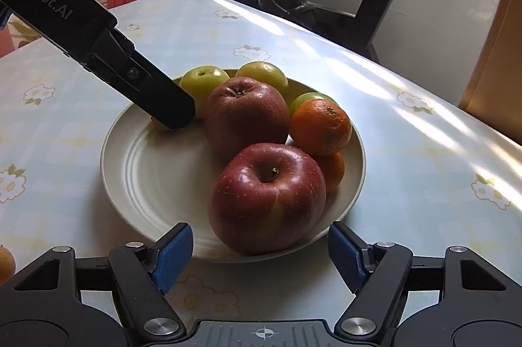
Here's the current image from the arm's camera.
1. Once the photo is flipped left to right, which side of the frame holds the cream plate located at (133, 169), left or right?
Right
2. Which border of the image, right or left, is farther from the cream plate located at (133, 169)?
Right
